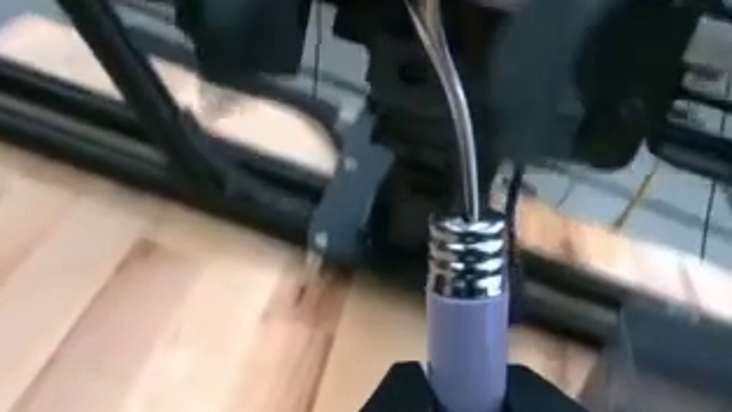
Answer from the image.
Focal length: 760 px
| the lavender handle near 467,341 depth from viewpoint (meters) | 0.09 |
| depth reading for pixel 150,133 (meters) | 0.50 |
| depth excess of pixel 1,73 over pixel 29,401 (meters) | 0.18 |
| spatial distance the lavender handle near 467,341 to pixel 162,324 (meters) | 0.37 |
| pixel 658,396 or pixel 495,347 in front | pixel 495,347 |
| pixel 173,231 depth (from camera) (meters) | 0.50 |
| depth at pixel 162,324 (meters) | 0.43 |
